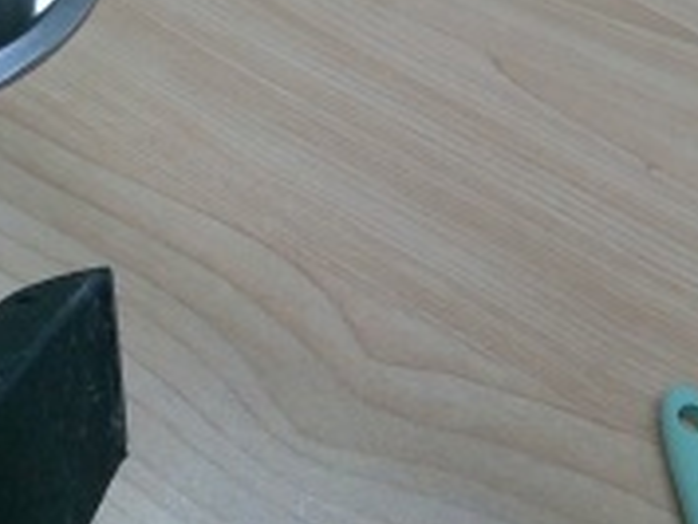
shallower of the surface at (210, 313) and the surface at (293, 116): The surface at (210, 313).
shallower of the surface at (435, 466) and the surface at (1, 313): The surface at (1, 313).
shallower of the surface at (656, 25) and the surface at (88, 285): The surface at (88, 285).
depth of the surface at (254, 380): 193 millimeters.
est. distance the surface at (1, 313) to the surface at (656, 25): 249 millimeters.
